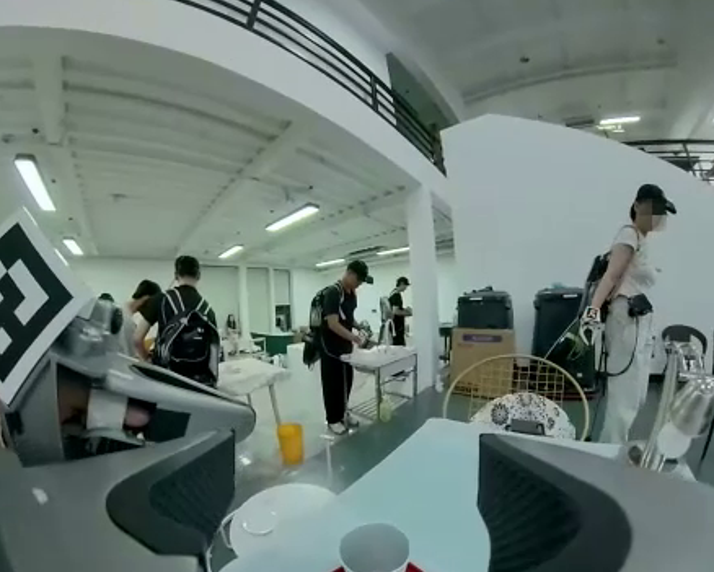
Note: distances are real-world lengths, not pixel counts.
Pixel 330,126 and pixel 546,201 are 258.3cm apart.
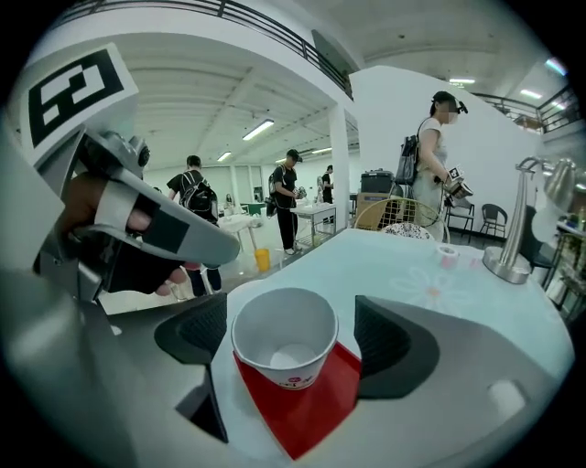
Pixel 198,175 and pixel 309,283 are 152.5cm apart.
